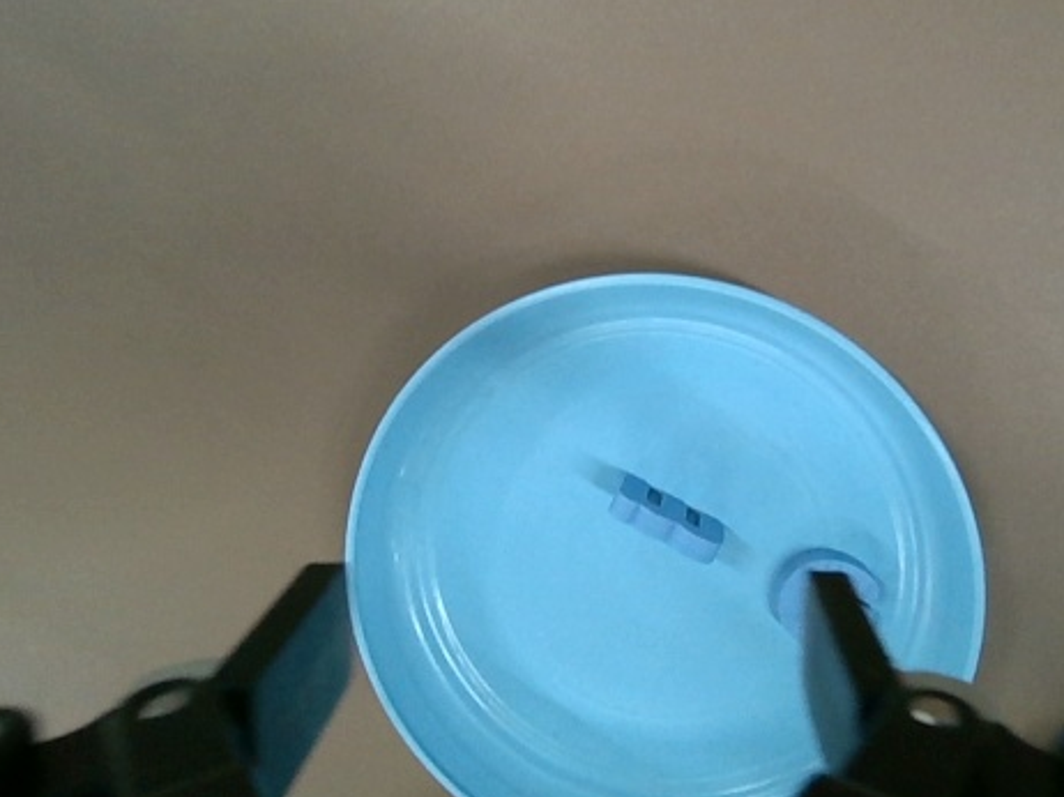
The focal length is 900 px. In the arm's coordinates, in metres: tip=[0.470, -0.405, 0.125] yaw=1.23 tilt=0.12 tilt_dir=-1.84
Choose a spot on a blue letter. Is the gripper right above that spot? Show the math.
Blue letter: pixel (664, 510)
Where the gripper would land: (650, 440)
Error right in the image ≈ 0.004 m
Error up in the image ≈ -0.021 m
Image right, in the arm's axes = (cos(yaw), sin(yaw)) = (cos(1.23), sin(1.23)) = (0.334, 0.942)
Image up, in the arm's axes = (-sin(yaw), cos(yaw)) = (-0.942, 0.334)
Move = error right × image right + error up × image up = 0.004 × (0.334, 0.942) + (-0.021) × (-0.942, 0.334) = (0.021, -0.003) m
Target = tip + move = (0.470, -0.405) + (0.021, -0.003) = (0.491, -0.408) m
Distance to move = √(0.021² + (-0.003)²) = 0.021 m
Lined up (within 0.02 m)? 0.021 ≥ 0.02, so no
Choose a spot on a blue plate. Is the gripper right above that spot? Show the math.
Blue plate: pixel (427, 692)
Where the gripper would land: (650, 440)
Error right in the image ≈ -0.076 m
Error up in the image ≈ -0.085 m
Image right, in the arm's axes = (cos(yaw), sin(yaw)) = (cos(1.23), sin(1.23)) = (0.334, 0.942)
Image up, in the arm's axes = (-sin(yaw), cos(yaw)) = (-0.942, 0.334)
Move = error right × image right + error up × image up = -0.076 × (0.334, 0.942) + (-0.085) × (-0.942, 0.334) = (0.055, -0.100) m
Target = tip + move = (0.470, -0.405) + (0.055, -0.100) = (0.525, -0.505) m
Distance to move = √(0.055² + (-0.100)²) = 0.114 m
Lined up (within 0.02 m)? 0.114 ≥ 0.02, so no
